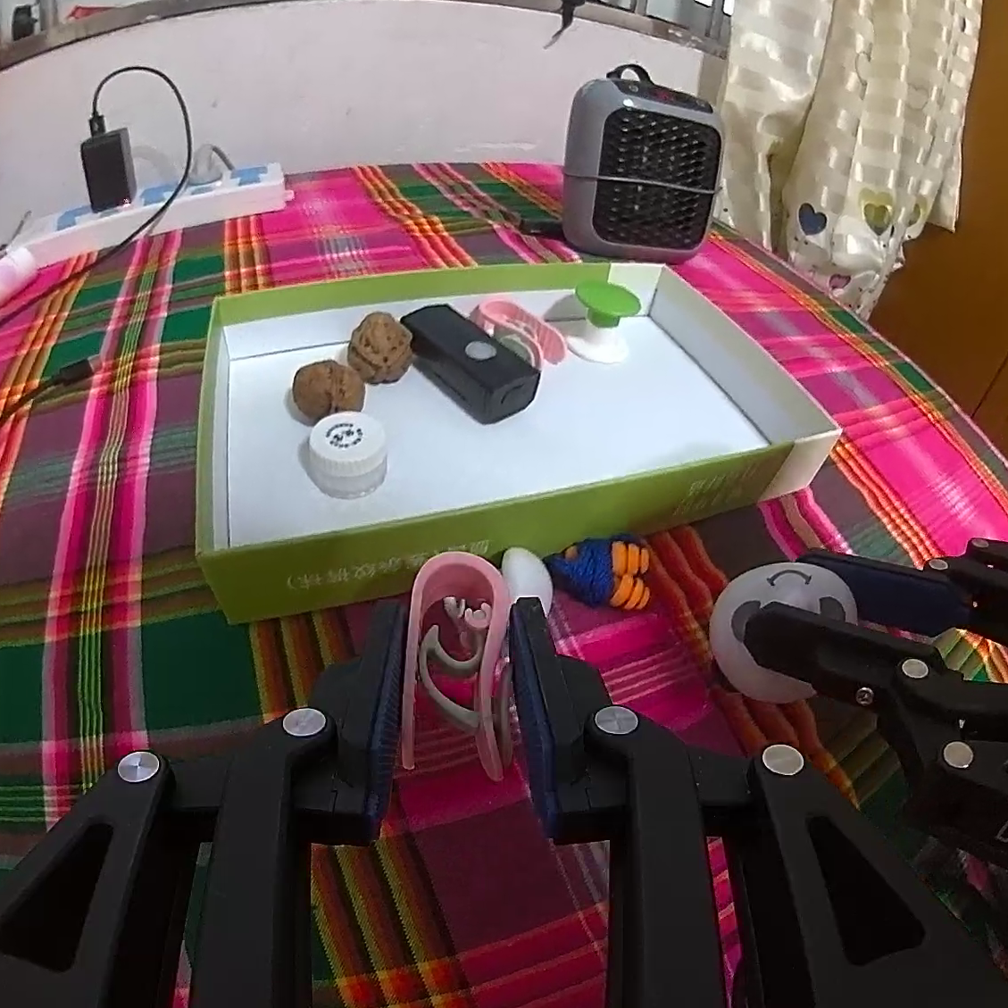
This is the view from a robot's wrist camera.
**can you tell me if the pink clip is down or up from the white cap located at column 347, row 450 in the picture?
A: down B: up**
A

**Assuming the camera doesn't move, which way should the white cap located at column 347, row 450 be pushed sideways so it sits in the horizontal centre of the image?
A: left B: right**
B

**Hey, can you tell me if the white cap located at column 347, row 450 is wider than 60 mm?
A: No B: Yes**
A

